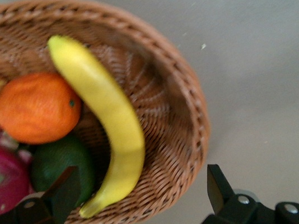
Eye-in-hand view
How much approach distance remains between the fingertips and the long curved yellow banana located at (x=103, y=118)? (Unit: cm) A rough figure will do. Say it as you would aloud. -> five centimetres
sideways move needed to align with the long curved yellow banana located at (x=103, y=118)? (Unit: cm) A rough figure will do. Say it as you would aloud. -> four centimetres to the left
Going by the picture from the wrist, should the gripper shift up or shift down to point at the long curved yellow banana located at (x=103, y=118)? -> up
